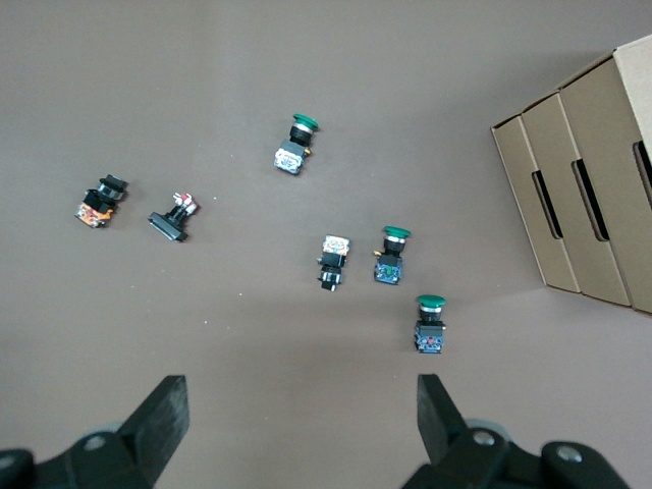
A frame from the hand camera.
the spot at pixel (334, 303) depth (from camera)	574 millimeters
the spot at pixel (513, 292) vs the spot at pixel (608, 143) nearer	the spot at pixel (608, 143)
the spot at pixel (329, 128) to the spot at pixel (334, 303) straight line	250 millimeters
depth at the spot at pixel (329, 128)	560 millimeters
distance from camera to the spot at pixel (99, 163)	572 millimeters
